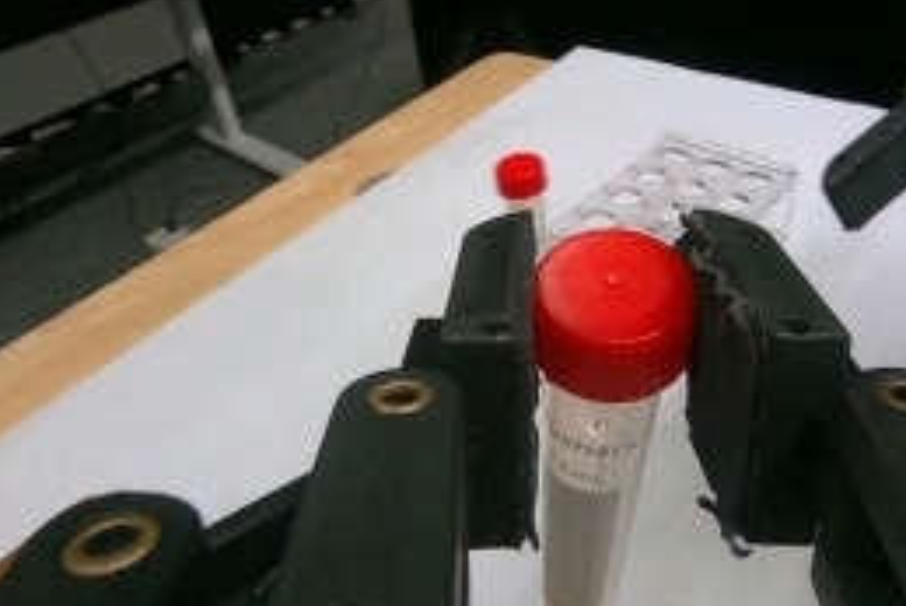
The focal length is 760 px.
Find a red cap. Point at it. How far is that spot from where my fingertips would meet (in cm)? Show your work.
Where the fingertips would meet: at (603, 303), depth: about 11.4 cm
Red cap: at (613, 292), depth: about 8.5 cm
Ahead = object depth - fingertip depth = 8.5 - 11.4 = -2.9 cm
Right of the fingertips: about -0.1 cm
Down from the fingertips: about -0.3 cm
Total distance = sqrt(ahead^2 + right^2 + down^2) = sqrt((-2.9)^2 + (-0.1)^2 + (-0.3)^2) = 2.9 cm
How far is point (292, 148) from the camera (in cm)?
187.5
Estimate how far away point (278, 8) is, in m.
2.401
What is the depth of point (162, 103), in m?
2.151
